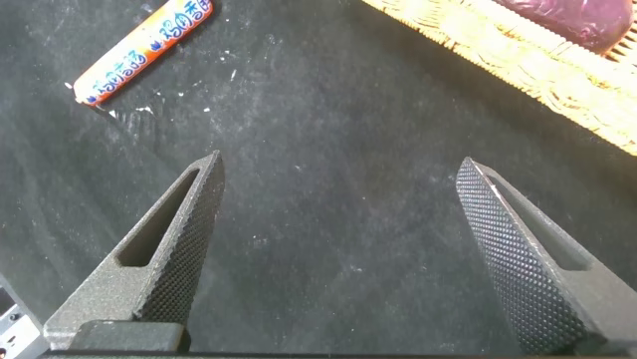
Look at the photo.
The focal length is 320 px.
**Which is closest to the camera between the spot at <179, 271> and the sausage stick at <144, 55>?**
the spot at <179, 271>

**Depth of the spot at <113, 135> from the viewer, in cm?**
33.3 cm

**Farther one, the spot at <435, 130> or the spot at <28, 112>?**
the spot at <28, 112>

**What is the depth value of the spot at <354, 40>, in cm?**
26.5 cm

